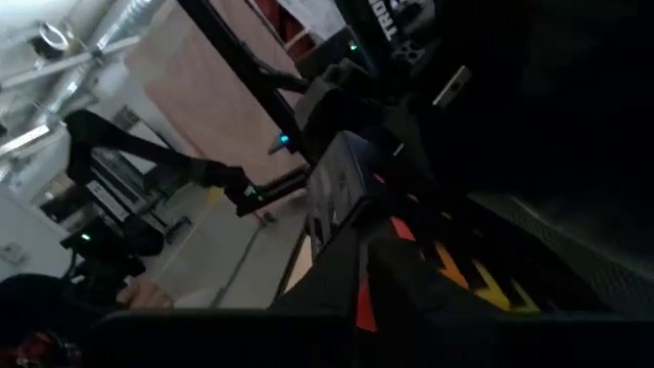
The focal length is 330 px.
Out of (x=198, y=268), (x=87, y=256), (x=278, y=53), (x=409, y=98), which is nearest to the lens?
(x=409, y=98)

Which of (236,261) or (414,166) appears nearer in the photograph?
(414,166)

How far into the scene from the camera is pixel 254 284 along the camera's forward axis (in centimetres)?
222.5

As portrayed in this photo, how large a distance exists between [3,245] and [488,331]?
2.545 meters

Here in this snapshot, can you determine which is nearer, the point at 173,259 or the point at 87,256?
the point at 87,256

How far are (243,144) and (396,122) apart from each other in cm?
234.3

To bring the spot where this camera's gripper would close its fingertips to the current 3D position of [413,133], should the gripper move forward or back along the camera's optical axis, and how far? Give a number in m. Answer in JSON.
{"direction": "forward", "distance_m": 0.105}

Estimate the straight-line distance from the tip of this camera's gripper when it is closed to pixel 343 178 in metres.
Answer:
0.054

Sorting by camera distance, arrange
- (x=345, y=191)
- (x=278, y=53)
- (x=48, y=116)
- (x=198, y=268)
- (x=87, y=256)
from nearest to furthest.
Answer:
(x=345, y=191)
(x=87, y=256)
(x=278, y=53)
(x=198, y=268)
(x=48, y=116)

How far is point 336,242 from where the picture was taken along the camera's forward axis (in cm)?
9.1

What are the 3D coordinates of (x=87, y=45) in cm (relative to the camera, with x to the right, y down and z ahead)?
(-291.0, -167.9, 392.5)

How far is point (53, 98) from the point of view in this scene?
4.306 meters

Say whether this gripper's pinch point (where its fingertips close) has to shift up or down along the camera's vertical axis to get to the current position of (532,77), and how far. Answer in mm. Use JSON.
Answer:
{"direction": "up", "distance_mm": 90}

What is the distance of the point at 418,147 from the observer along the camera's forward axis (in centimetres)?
20.3

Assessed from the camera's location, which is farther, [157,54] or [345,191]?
[157,54]

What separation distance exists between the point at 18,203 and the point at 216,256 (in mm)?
1454

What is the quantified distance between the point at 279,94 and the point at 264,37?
5.261 ft

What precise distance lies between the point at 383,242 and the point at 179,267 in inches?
148.10

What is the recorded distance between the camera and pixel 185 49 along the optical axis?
85.09 inches

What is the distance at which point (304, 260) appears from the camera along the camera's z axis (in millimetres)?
500

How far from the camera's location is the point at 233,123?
2375 mm

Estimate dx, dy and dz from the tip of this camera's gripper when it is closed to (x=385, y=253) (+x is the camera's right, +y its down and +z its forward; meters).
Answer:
(0.003, -0.002, -0.025)

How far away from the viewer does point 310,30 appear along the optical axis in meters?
2.155

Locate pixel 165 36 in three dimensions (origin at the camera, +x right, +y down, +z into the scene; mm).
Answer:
(-1083, -978, 2150)

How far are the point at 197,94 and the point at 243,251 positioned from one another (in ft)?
4.209

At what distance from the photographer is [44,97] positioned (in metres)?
4.231

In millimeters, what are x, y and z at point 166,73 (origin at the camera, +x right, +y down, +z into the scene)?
(-1144, -784, 2291)
